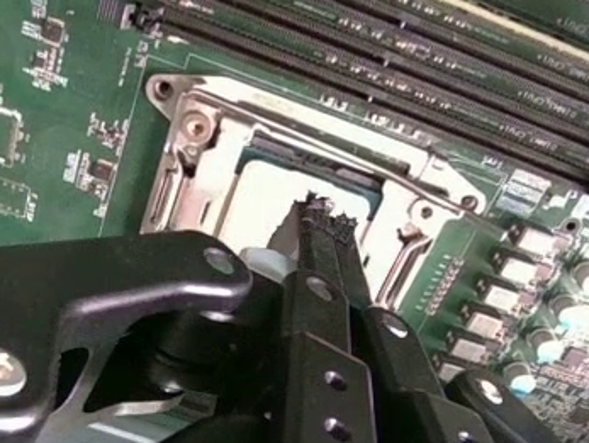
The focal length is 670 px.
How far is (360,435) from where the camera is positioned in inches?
3.27

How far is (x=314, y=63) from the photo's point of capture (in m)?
0.182

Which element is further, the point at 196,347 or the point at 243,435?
the point at 196,347

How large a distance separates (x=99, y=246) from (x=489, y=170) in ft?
0.430

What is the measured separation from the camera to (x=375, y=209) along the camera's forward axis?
19.8cm

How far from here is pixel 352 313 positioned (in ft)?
0.421

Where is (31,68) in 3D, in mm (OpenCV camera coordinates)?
(-73, -42, 188)

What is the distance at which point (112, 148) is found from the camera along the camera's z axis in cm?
19.7

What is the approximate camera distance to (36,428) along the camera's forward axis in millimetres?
68

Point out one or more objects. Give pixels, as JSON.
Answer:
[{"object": "cpu", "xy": [291, 189]}]

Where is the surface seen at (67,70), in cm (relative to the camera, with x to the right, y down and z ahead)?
(-6.3, -4.2, 18.8)

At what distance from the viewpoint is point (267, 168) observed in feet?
0.622

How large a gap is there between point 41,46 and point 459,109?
0.116 meters

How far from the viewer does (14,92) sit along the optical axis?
0.625ft

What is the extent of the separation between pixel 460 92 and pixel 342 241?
0.060m

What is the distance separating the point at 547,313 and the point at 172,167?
12.7 centimetres

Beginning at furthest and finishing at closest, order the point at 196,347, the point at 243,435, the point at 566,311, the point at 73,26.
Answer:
the point at 566,311, the point at 73,26, the point at 196,347, the point at 243,435

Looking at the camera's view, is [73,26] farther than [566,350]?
No
